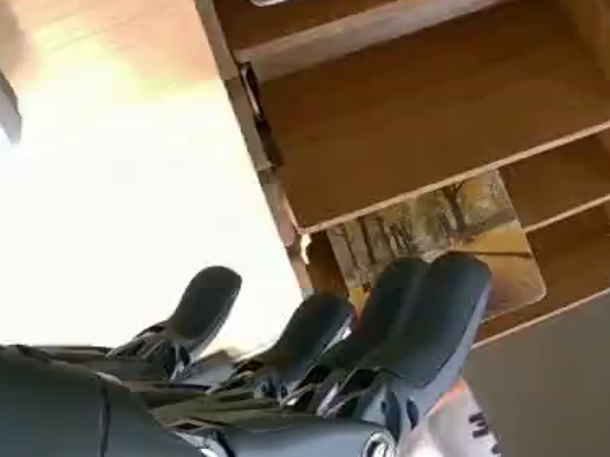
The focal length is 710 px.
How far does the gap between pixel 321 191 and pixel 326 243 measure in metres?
0.027

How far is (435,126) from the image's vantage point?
19.8 cm

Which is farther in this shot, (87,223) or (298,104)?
(87,223)

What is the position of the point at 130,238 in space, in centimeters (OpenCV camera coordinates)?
(-9.3, 0.5, 38.0)

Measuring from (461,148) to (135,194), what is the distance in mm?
201

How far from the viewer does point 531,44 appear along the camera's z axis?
8.16 inches

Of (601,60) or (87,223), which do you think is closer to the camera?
(601,60)

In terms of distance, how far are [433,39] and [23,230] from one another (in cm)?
22.1

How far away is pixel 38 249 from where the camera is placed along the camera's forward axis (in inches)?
14.09

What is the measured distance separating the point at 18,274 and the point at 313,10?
270 mm

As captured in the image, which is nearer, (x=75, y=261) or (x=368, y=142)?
(x=368, y=142)

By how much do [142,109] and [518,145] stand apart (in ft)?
0.557

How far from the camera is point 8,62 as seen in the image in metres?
0.255

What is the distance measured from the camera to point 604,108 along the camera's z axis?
7.55 inches

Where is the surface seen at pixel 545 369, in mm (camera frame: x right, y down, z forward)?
(148, 87, 425)

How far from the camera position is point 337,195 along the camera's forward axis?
0.627 ft

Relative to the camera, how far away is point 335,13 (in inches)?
6.20

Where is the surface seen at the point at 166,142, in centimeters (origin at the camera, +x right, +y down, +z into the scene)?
(-6.2, -3.9, 32.4)

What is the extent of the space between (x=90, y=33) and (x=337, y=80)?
10.2 centimetres

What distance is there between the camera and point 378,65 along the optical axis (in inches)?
8.35

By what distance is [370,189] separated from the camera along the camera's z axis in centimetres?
19.0
